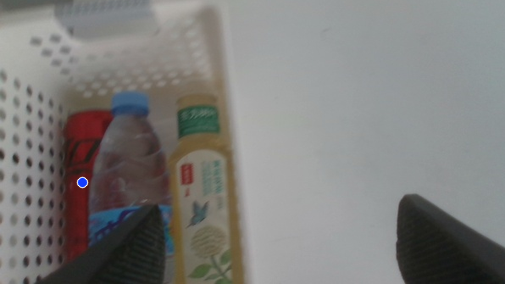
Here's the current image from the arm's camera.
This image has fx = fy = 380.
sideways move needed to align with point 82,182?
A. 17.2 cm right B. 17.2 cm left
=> B.
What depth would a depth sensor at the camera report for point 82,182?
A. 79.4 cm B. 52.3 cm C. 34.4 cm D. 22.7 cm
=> C.
